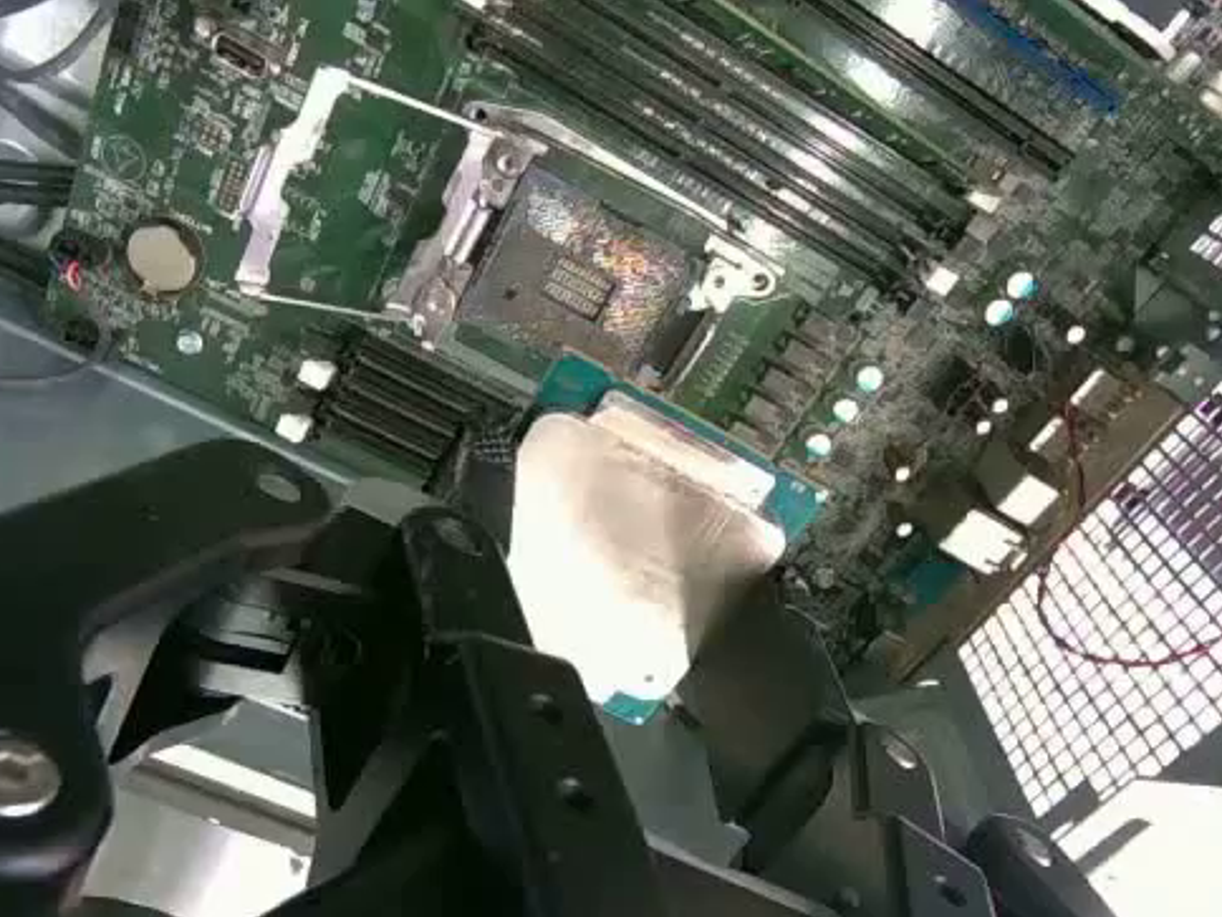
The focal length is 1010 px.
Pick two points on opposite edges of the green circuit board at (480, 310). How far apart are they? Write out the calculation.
True size ≈ 33.1 cm
Edges: (51, 310), (1129, 310)
Apparent size = 1129 - 51 = 1078 px
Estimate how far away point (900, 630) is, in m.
0.350
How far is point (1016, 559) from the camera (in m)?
0.320
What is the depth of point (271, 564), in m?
0.099
